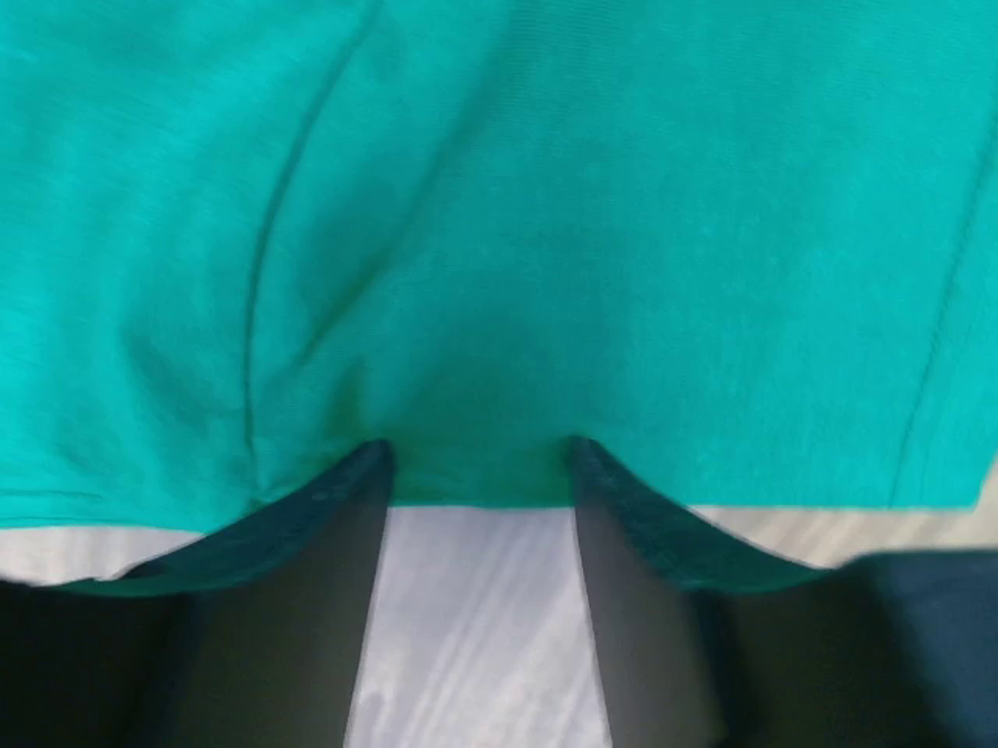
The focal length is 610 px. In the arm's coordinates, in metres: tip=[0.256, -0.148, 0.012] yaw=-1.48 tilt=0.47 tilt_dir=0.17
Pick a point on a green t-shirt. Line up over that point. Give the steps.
Green t-shirt: at (546, 203)
Spot straight below the gripper: (479, 448)
Offset right in the image ≈ 0.015 m
Offset up in the image ≈ 0.058 m
Image right, in the arm's axes = (cos(yaw), sin(yaw)) = (cos(-1.48), sin(-1.48)) = (0.091, -0.996)
Image up, in the arm's axes = (-sin(yaw), cos(yaw)) = (0.996, 0.091)
Move = offset right × image right + offset up × image up = 0.015 × (0.091, -0.996) + 0.058 × (0.996, 0.091) = (0.059, -0.010) m
New position = tip + move = (0.256, -0.148) + (0.059, -0.010) = (0.315, -0.158) m
Length of the move = √(0.059² + (-0.010)²) = 0.060 m
Lined up to begin with (within 0.02 m)? 0.060 ≥ 0.02, so no
